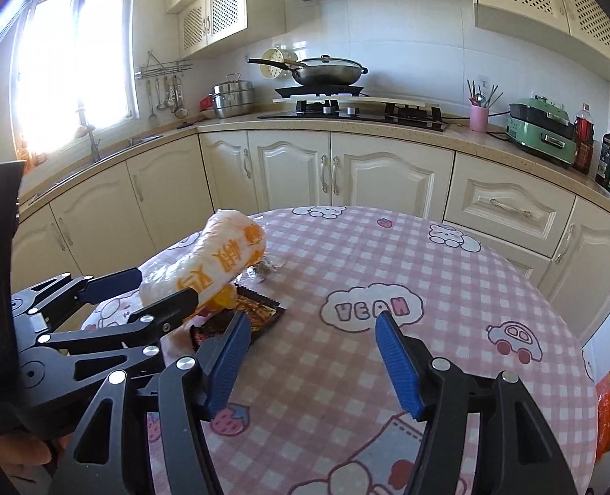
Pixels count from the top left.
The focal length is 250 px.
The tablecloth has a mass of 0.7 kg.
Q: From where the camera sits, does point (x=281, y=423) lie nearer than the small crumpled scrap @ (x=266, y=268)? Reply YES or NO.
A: YES
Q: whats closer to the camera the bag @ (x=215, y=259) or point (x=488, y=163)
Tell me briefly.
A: Of the bag @ (x=215, y=259) and point (x=488, y=163), the lower depth value goes to the bag @ (x=215, y=259).
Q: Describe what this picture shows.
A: Black gripper arms with blue pads reach over a kitchen table with a checked, cartoon-patterned cloth, where some wrappers lie in front of cream cabinets and a stove.
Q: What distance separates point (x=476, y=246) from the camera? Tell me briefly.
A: In this image, the depth of point (x=476, y=246) is roughly 28.1 centimetres.
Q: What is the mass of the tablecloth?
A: The tablecloth has a mass of 0.7 kg.
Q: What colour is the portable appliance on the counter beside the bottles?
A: It is green.
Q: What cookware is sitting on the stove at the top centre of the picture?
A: It is a lidded pan with a long handle.
